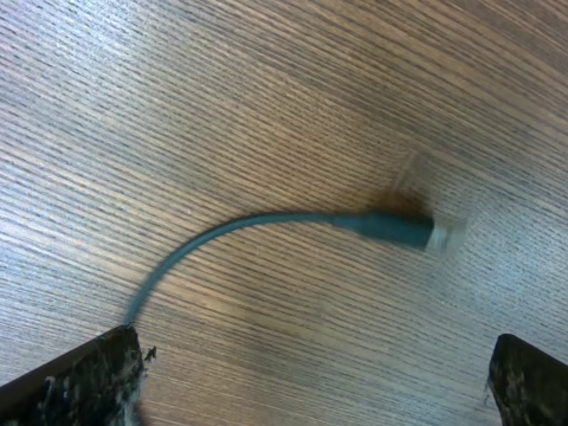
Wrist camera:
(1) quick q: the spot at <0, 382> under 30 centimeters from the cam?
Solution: yes
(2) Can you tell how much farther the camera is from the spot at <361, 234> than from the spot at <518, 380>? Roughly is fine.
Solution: 7 centimeters
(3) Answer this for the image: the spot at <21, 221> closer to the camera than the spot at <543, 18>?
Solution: no
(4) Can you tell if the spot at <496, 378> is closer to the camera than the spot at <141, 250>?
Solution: yes
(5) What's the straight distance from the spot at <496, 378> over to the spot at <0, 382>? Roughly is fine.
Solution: 19 centimeters
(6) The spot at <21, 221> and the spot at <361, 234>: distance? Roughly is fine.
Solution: 13 centimeters
